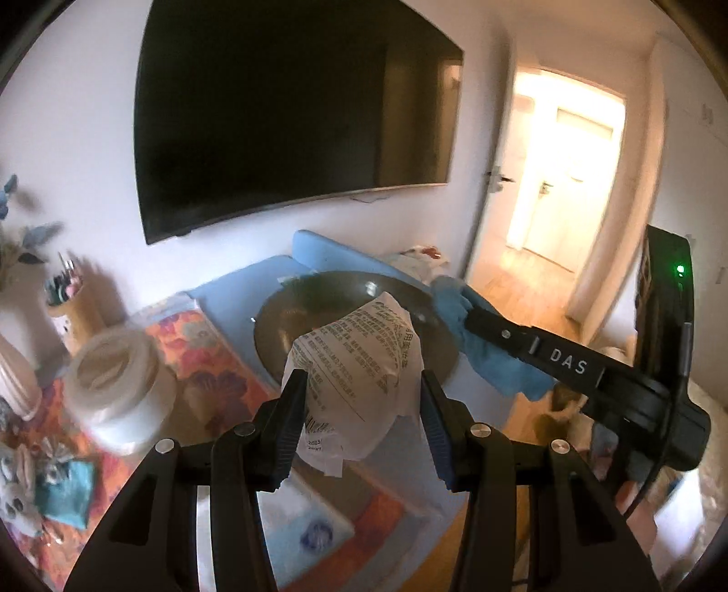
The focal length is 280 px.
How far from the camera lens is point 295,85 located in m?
0.346

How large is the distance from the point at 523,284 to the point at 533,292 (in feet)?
0.465

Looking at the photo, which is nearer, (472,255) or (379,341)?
(379,341)

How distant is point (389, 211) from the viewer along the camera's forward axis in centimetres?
84.6

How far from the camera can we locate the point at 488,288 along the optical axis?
2.160m

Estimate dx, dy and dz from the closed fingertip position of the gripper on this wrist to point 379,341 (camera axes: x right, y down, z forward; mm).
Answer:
(9, -18, -5)

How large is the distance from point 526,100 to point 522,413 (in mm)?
1910

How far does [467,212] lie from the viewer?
136.3cm

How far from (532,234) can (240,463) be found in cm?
367.3

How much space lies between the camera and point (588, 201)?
7.316ft

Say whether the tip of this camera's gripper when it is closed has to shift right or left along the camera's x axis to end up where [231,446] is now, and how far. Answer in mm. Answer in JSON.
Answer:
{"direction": "left", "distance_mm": 37}

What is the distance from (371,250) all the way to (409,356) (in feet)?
2.558

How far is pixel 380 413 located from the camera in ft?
0.382

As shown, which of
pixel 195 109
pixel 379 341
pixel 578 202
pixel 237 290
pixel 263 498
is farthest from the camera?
pixel 578 202

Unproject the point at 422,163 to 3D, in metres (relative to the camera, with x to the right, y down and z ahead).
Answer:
(0.179, -0.410, 0.727)

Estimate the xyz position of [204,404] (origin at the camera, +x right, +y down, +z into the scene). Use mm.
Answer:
(-188, 120, 284)

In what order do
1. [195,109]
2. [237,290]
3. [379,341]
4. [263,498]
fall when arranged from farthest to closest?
[237,290] → [195,109] → [263,498] → [379,341]

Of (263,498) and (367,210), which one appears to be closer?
(263,498)

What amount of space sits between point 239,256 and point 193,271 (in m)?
0.105

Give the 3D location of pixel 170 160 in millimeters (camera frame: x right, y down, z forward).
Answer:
(-255, -193, 274)

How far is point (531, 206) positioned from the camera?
2.688m

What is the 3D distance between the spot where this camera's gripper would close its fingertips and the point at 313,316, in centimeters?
30.4

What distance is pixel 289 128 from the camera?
0.385 metres

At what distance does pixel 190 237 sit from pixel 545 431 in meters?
1.558

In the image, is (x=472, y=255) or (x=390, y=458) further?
(x=472, y=255)

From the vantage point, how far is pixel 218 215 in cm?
37.1

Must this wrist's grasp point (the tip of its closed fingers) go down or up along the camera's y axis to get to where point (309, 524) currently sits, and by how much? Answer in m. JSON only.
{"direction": "down", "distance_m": 0.131}
